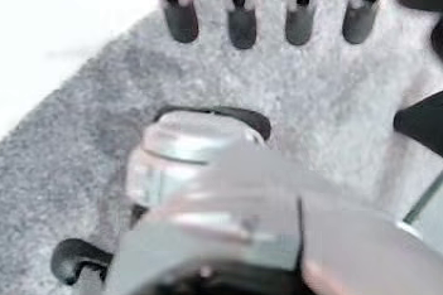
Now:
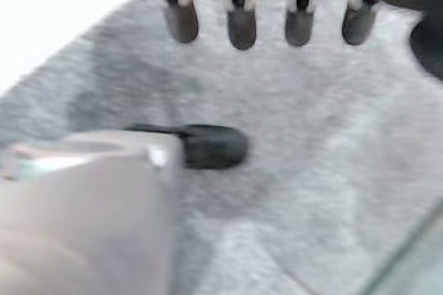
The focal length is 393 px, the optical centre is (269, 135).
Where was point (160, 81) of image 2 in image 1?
[84, 179]
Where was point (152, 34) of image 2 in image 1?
[66, 136]
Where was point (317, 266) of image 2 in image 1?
out of view
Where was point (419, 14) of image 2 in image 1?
on the gripper
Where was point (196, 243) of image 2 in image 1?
out of view
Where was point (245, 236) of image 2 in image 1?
out of view
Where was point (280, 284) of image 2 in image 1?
out of view
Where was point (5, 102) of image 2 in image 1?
out of view
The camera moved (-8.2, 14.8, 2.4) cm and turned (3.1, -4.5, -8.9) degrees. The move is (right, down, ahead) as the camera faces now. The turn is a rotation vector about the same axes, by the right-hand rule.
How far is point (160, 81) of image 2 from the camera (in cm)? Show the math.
Match in image 1: (84, 179)
Lens distortion: small
Corrected for the turn = (84, 179) rotated by (-3.1, 4.5, 8.9) degrees = (113, 173)
Shift in y = 173 - 81 = 92 px
Pixels from centre = 173 - 135 = 38 px
Depth = (focal length · move down - pixels from centre · move ahead) / shift = (393 · 14.8 - 38 · 2.4) / 92 = (5816.4 - 91.2) / 92 = 5725.2 / 92 = 62.2 cm
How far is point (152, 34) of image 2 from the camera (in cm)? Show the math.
Match in image 1: (66, 136)
Lens distortion: small
Corrected for the turn = (66, 136) rotated by (-3.1, 4.5, 8.9) degrees = (104, 129)
Shift in y = 129 - 34 = 95 px
Pixels from centre = 129 - 135 = -6 px
Depth = (focal length · move down - pixels from centre · move ahead) / shift = (393 · 14.8 - (-6) · 2.4) / 95 = (5816.4 - (-14.4)) / 95 = 5830.8 / 95 = 61.4 cm
